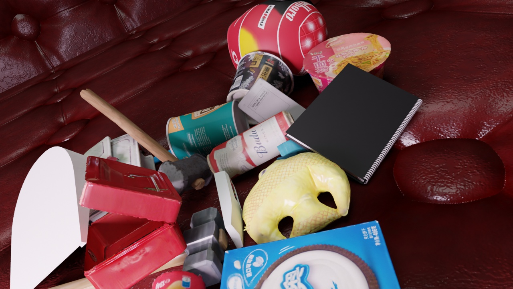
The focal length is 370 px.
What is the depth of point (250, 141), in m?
0.630
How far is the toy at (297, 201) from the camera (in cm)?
54.9
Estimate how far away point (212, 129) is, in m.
0.705
